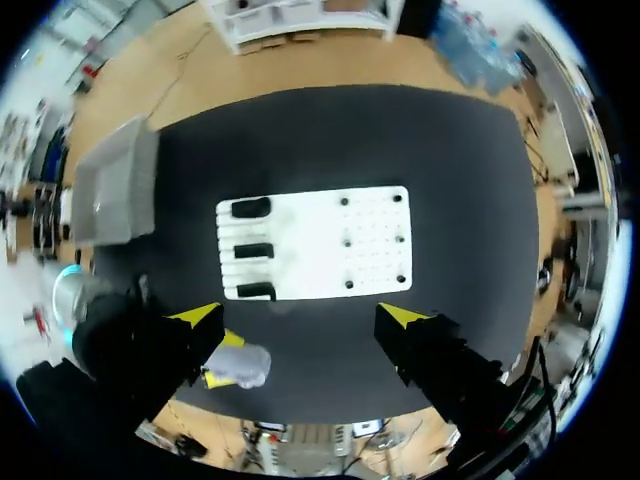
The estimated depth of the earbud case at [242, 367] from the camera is 11.9 centimetres.
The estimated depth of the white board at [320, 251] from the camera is 30.5 centimetres.
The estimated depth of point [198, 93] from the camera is 114.3 centimetres.
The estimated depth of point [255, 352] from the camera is 13.1 centimetres.
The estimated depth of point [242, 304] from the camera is 32.4 centimetres.
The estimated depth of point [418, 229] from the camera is 29.5 centimetres.
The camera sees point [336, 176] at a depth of 30.7 centimetres.
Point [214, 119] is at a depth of 32.8 centimetres.
